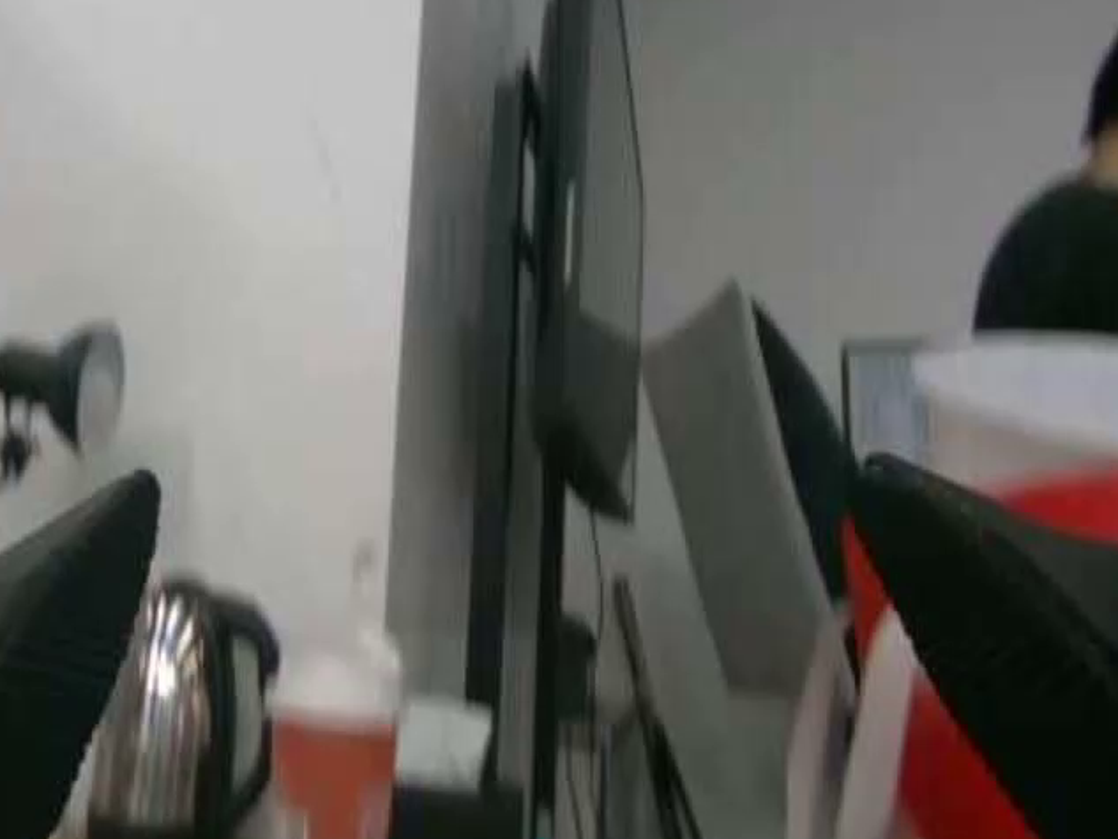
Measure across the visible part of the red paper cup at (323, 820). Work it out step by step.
True size: about 6.7 cm
Opposite edges: (272, 819), (387, 823)
Apparent size = sqrt((387 - 272)^2 + (823 - 819)^2) = 115 px
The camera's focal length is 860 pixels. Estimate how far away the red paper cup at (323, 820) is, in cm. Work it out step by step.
Depth = focal length * true size / apparent size = 860 * 6.7 / 115 = 50.1 cm
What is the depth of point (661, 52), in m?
3.547
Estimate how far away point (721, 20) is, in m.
3.491
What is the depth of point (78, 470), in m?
1.186
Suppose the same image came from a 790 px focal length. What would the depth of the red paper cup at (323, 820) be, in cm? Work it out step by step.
Depth = focal length * true size / apparent size = 790 * 6.7 / 115 = 46.0 cm
